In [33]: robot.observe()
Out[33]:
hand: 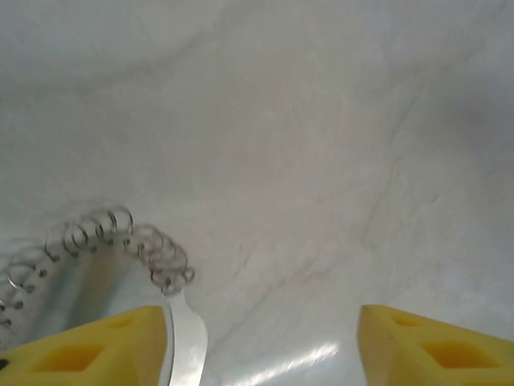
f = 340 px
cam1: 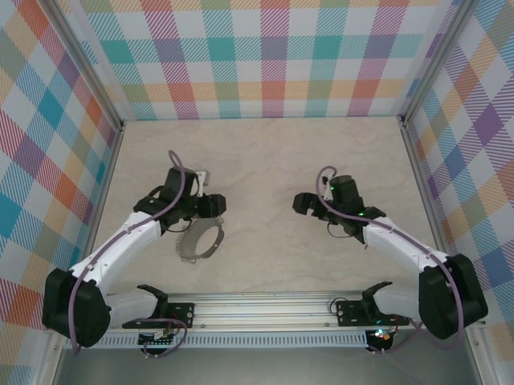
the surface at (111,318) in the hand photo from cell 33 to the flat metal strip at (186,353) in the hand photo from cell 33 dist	147 mm.
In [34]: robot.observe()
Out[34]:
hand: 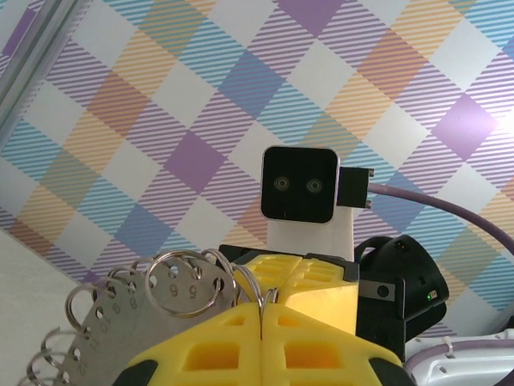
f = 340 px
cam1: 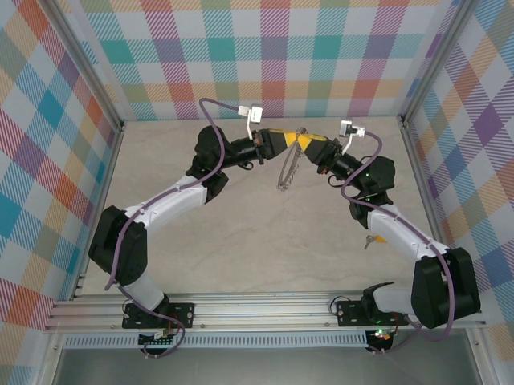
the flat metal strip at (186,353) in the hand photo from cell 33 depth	211 mm.
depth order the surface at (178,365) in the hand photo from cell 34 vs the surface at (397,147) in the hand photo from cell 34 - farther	The surface at (397,147) in the hand photo from cell 34.
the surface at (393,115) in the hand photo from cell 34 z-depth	606 mm.
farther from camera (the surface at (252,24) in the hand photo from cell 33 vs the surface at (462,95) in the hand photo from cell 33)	The surface at (462,95) in the hand photo from cell 33.
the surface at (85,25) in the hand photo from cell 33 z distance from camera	216 mm.
